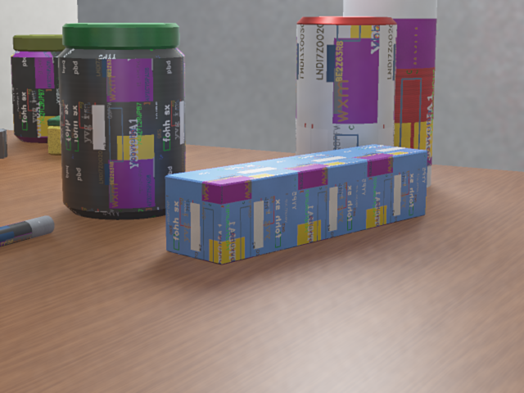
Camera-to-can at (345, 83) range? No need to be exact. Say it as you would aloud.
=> Twenty-five inches.
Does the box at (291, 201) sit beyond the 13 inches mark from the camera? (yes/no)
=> Yes.
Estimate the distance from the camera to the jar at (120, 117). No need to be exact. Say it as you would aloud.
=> Twenty-three inches.
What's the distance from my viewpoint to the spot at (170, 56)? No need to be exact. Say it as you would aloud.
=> Twenty-four inches.
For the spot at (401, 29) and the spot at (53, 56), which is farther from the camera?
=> The spot at (53, 56).
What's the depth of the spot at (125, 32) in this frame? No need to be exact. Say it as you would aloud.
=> Twenty-three inches.
